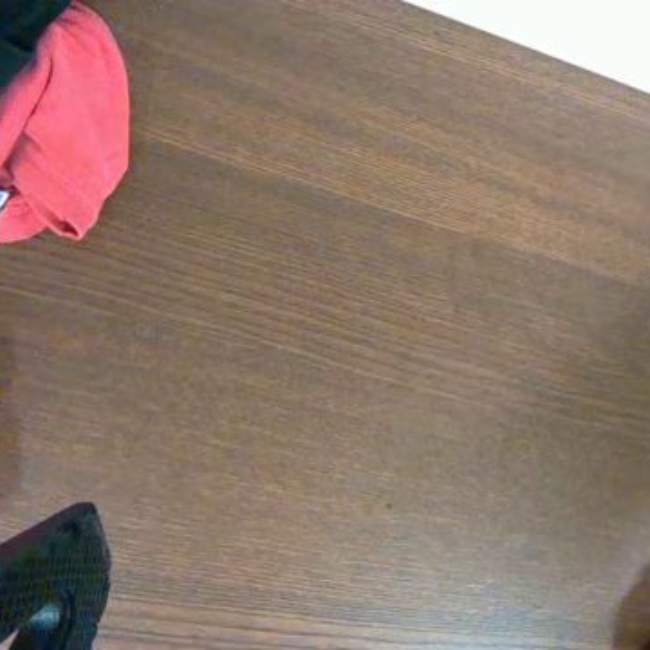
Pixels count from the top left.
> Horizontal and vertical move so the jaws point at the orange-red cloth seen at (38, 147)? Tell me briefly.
Roughly 0.181 metres left and 0.024 metres up.
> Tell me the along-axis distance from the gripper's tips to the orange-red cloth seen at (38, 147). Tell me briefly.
About 0.234 metres along the axis.
